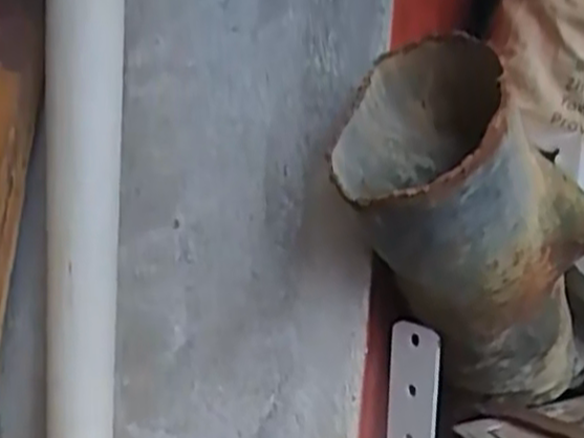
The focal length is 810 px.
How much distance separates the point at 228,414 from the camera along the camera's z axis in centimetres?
59.6

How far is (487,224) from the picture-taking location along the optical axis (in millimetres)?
436

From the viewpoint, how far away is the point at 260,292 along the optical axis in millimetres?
556

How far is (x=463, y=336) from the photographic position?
54.6 centimetres

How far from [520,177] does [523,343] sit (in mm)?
161

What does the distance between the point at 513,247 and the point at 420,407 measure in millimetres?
165

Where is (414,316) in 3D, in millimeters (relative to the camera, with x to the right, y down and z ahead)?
(89, 71, 586)

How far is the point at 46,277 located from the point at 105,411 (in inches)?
4.40

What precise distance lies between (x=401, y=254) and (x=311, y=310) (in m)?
0.145

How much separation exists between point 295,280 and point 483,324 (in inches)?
5.14

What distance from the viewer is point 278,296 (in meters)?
0.561

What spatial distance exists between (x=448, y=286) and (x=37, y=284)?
11.54 inches

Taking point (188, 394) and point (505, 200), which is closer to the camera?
point (505, 200)

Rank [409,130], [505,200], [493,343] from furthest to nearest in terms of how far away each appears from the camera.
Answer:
1. [493,343]
2. [409,130]
3. [505,200]

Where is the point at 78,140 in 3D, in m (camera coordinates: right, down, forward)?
(-0.136, -0.050, 0.521)

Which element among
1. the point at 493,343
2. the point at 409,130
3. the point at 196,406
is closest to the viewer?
the point at 409,130

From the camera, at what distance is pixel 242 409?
1.935 ft

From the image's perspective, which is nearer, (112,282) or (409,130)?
(409,130)

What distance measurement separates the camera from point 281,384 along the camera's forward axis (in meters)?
0.580

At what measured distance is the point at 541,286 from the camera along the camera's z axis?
0.523m

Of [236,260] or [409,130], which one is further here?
[236,260]

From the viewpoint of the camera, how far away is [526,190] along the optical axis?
458 mm

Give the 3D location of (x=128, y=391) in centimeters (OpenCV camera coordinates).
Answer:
(-12.3, 13.0, 61.6)
